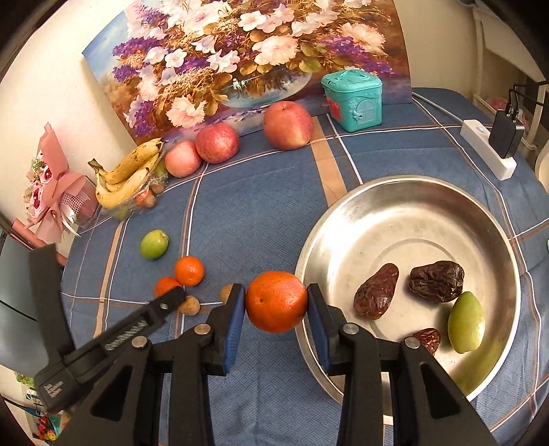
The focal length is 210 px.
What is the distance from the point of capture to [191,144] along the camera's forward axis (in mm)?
346

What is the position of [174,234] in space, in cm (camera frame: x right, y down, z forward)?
(-15.3, -0.1, 30.0)

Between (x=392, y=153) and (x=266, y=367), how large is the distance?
301 mm

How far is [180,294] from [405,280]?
0.218 metres

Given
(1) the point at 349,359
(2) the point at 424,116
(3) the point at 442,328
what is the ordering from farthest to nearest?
1. (2) the point at 424,116
2. (3) the point at 442,328
3. (1) the point at 349,359

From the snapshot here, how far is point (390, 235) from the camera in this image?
19.6 centimetres

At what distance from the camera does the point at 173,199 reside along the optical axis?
34.6cm

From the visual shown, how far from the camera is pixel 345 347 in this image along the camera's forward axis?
7.1 cm

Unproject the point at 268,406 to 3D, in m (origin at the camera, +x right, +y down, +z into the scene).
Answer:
(-0.005, 0.162, 0.151)

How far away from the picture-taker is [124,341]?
9.6 centimetres

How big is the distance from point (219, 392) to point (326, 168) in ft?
0.970

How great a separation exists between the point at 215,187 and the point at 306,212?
0.518 ft

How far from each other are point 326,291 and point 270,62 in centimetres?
35.7

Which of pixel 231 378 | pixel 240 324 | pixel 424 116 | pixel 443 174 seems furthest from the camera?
pixel 424 116

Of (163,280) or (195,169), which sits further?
(195,169)

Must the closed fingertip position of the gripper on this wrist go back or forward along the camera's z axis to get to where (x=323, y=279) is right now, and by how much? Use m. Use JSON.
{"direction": "forward", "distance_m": 0.060}

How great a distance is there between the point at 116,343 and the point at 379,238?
0.795ft

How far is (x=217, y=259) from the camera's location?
0.253 m

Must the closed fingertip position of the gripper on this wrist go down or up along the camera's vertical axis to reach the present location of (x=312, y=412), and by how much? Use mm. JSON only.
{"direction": "down", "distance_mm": 123}

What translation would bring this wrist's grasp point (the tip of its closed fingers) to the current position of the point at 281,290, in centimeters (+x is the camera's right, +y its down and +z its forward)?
(0.3, -0.7, -2.0)

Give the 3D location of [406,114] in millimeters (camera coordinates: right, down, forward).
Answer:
(239, -219, 277)

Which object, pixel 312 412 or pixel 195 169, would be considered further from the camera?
pixel 195 169

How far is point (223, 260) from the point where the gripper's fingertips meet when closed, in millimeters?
135

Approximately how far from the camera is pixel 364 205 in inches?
7.90

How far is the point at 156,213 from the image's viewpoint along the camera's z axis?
1.142 ft

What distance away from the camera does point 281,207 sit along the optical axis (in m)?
0.254

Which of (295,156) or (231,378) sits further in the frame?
(295,156)
